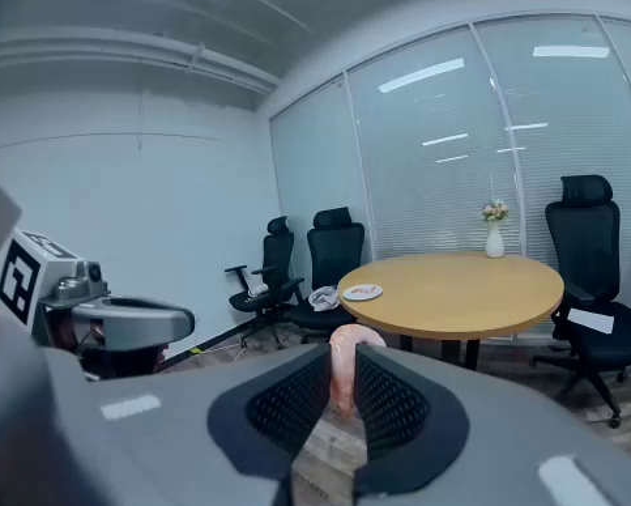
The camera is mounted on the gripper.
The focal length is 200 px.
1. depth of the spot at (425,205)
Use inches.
It's 46.6 inches away.
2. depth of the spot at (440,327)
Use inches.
It's 16.0 inches away.
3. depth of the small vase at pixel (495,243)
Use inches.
It's 30.3 inches away.
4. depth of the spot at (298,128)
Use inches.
It's 70.0 inches away.
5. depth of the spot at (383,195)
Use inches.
It's 54.2 inches away.
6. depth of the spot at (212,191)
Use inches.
It's 73.3 inches away.
